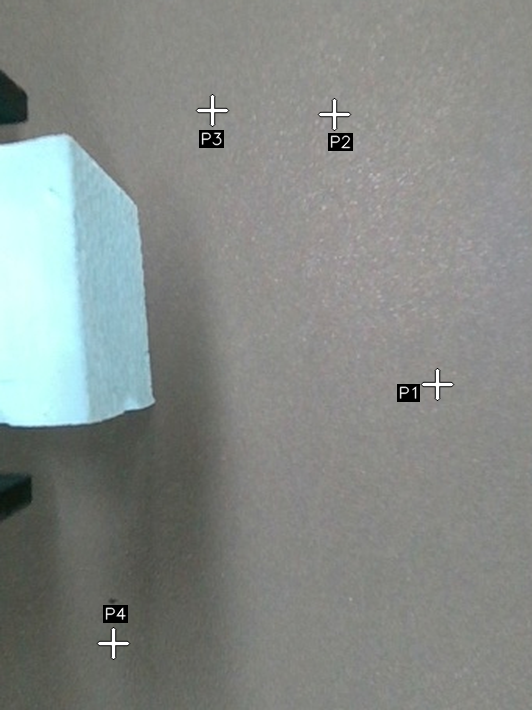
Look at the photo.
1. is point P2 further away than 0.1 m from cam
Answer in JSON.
{"result": true}
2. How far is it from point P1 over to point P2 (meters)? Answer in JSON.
{"result_m": 0.08}
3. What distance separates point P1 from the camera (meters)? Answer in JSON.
{"result_m": 0.17}
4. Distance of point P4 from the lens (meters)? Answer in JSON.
{"result_m": 0.17}
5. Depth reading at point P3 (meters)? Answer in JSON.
{"result_m": 0.17}
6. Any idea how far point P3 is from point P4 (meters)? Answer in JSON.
{"result_m": 0.15}
